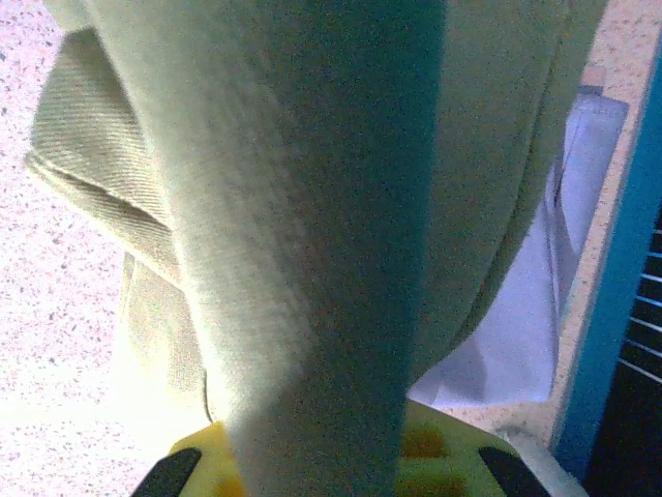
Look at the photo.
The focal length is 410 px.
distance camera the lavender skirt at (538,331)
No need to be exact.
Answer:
24 cm
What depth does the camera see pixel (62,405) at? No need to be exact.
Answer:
29 cm
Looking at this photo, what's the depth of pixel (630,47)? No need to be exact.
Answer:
29 cm
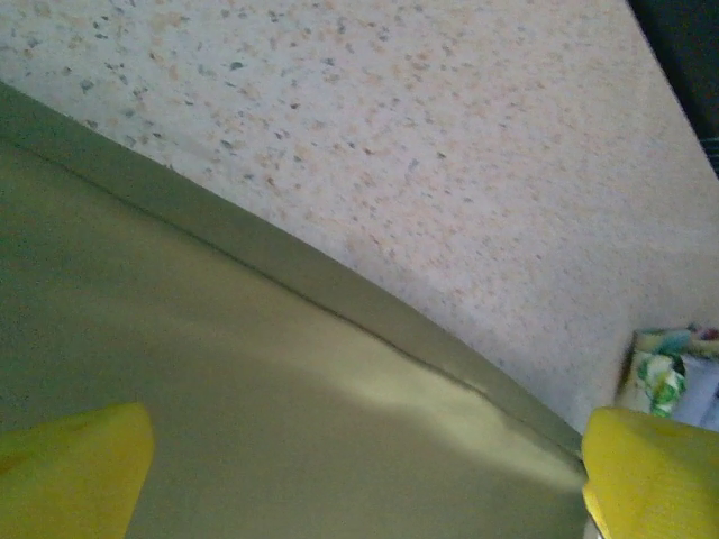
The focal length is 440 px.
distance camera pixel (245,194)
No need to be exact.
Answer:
15 cm
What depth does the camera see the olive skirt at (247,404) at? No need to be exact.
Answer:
16 cm
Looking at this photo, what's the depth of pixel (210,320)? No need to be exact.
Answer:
15 cm
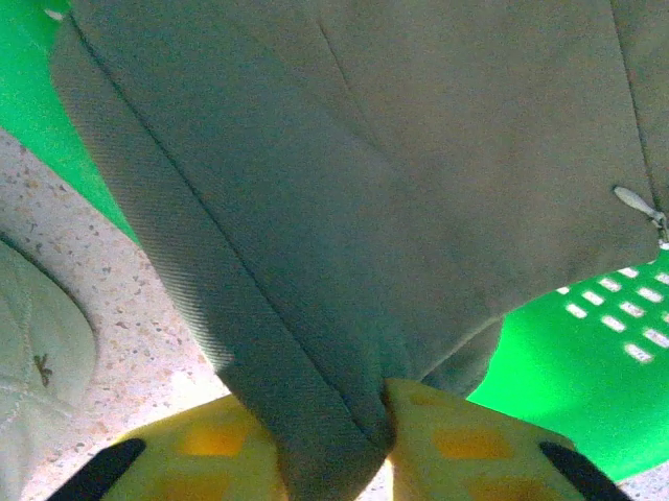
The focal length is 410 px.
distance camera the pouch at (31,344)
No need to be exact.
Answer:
15 cm
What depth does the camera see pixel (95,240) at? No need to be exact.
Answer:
17 cm
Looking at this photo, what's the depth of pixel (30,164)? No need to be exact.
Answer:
16 cm
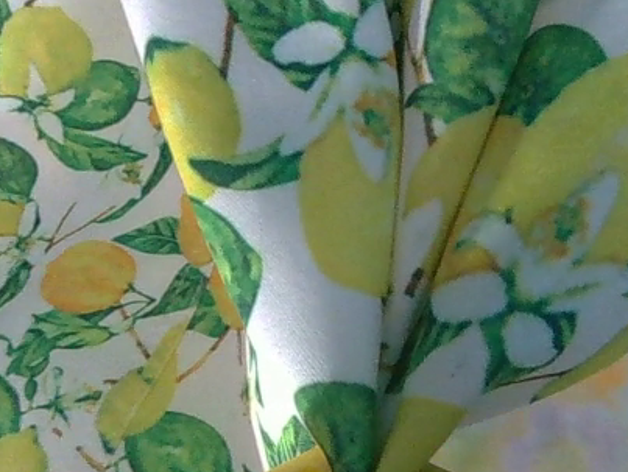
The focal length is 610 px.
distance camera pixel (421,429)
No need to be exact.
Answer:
7 cm
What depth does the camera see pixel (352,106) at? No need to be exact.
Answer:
7 cm
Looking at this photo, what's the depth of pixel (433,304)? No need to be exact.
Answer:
7 cm
